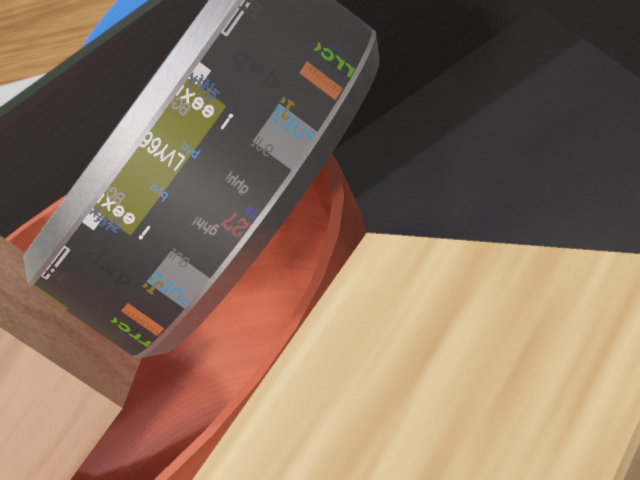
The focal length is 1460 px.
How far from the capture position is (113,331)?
28.9 cm

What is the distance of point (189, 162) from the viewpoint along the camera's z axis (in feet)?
0.865

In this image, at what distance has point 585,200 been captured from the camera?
36.3 centimetres

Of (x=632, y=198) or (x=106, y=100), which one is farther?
(x=106, y=100)

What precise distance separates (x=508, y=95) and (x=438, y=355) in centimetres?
23.9

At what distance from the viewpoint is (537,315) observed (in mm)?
199

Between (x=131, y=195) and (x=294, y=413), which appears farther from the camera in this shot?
(x=131, y=195)

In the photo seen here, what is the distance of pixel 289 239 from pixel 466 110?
9.3 centimetres

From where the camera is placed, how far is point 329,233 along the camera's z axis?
29.5 centimetres

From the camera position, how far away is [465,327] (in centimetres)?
20.1

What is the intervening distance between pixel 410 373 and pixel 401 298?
1.7 cm

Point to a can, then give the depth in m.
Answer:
(204, 168), 0.264 m

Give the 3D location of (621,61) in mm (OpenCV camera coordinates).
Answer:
(83, -49, 400)

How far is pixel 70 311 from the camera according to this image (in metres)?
0.296

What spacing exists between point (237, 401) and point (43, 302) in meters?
0.095

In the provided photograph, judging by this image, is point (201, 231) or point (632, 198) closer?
point (201, 231)

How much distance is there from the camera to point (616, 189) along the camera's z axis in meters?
0.359

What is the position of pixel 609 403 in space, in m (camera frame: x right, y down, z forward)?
(0.036, 0.020, 0.181)
